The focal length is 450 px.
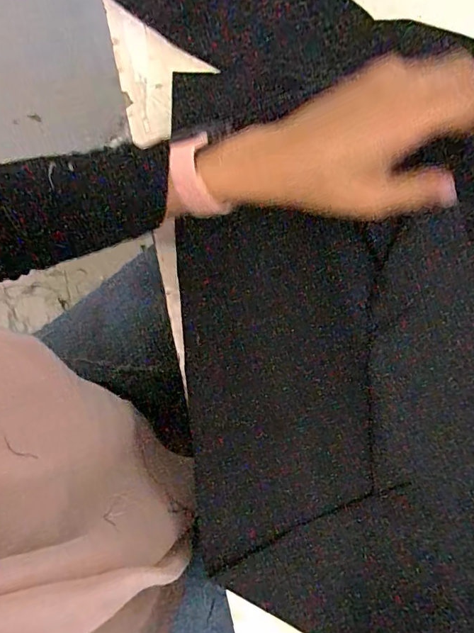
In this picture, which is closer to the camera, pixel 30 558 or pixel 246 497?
pixel 30 558

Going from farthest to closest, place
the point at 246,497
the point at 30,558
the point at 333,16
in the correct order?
the point at 333,16
the point at 246,497
the point at 30,558

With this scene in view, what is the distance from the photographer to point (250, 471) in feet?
1.27

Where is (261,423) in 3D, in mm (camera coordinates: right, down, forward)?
(23, 101, 394)

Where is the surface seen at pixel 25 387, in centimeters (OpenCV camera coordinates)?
(-9.3, 3.4, 19.9)

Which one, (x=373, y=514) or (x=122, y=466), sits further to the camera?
(x=373, y=514)

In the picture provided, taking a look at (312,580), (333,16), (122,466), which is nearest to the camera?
(122,466)

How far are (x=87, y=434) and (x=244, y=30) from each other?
39.2 centimetres

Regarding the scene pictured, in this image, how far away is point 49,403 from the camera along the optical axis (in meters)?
0.21

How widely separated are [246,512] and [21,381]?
0.822 feet

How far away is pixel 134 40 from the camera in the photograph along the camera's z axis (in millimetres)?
466

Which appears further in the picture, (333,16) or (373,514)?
(333,16)

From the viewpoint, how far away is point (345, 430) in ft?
1.26

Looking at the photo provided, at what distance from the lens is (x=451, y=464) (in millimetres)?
363

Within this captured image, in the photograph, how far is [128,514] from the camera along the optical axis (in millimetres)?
274

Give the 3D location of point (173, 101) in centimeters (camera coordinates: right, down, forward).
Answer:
(-5.9, -19.2, 45.4)

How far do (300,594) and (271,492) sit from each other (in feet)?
0.27

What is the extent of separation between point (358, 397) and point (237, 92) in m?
0.30

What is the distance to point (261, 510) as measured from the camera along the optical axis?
0.38 m

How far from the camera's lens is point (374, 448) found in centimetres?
37.7

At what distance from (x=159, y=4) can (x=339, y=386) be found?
39.5cm

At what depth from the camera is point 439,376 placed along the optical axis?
1.228ft

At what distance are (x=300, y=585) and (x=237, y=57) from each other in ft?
1.54
